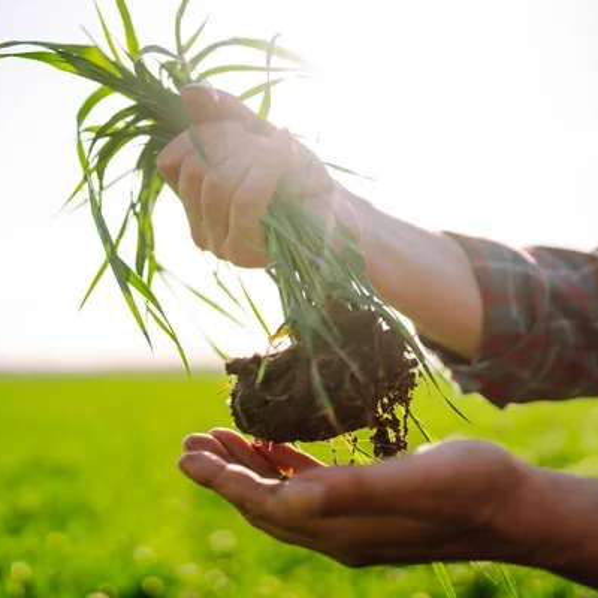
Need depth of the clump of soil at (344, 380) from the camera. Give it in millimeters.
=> Approximately 576 mm.
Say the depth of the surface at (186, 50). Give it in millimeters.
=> Close to 649 mm.
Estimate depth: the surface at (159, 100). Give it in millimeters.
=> Maybe 636 mm.
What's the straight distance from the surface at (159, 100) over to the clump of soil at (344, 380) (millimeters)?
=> Roughly 194 mm.
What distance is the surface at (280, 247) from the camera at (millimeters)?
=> It's about 614 mm away.
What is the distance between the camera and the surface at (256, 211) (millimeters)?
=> The depth is 597 mm.
